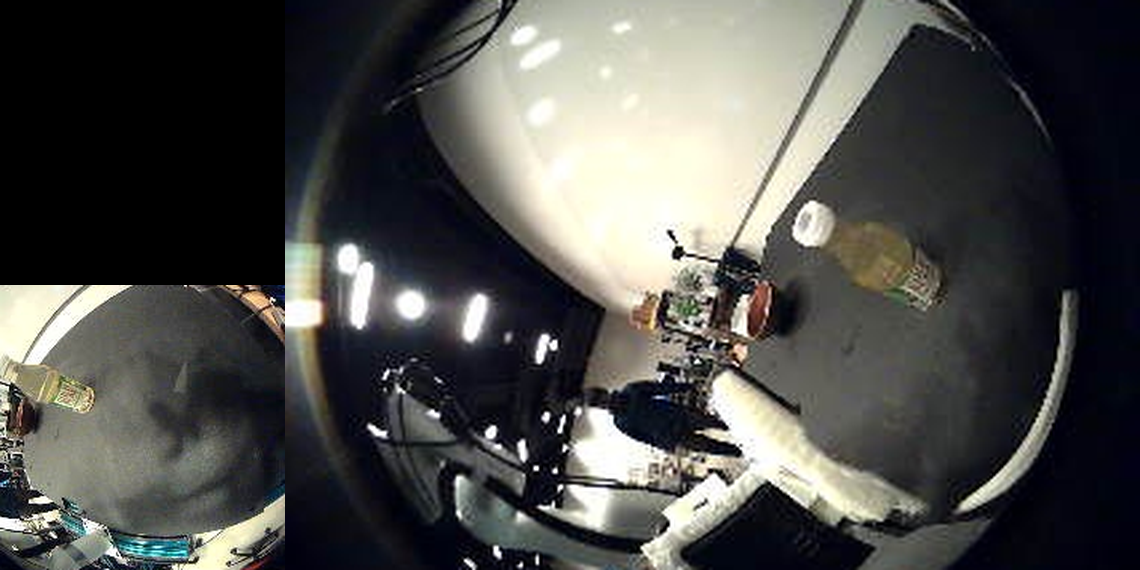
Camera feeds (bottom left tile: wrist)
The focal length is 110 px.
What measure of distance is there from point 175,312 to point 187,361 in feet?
0.559

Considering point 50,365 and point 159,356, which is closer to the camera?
point 159,356

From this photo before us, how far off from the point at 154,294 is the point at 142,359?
12.43 inches

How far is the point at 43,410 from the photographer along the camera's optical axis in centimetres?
42.5

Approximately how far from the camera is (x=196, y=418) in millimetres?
174

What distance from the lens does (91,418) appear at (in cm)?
26.9

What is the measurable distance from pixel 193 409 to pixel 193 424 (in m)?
0.024

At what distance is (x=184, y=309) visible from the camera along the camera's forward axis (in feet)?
0.599

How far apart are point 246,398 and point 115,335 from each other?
376 millimetres

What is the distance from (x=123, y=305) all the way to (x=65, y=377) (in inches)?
15.86

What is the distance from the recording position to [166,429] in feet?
0.633

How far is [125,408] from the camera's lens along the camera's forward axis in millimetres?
229

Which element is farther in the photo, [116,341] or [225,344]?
[116,341]

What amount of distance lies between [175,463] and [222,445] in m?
0.077

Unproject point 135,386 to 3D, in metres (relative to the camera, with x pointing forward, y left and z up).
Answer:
(0.225, 0.015, 0.083)

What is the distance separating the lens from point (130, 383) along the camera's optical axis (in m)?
0.230

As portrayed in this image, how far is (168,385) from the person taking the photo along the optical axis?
0.196 meters

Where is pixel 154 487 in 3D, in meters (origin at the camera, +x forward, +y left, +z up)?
(0.195, -0.020, -0.106)

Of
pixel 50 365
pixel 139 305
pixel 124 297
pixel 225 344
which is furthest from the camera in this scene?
pixel 50 365

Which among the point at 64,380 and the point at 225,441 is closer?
the point at 225,441

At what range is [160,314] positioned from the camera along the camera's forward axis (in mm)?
211

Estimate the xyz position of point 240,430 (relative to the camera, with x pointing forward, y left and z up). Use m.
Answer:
(0.144, -0.148, -0.014)

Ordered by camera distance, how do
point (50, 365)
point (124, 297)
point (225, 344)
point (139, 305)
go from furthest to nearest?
point (50, 365)
point (124, 297)
point (139, 305)
point (225, 344)
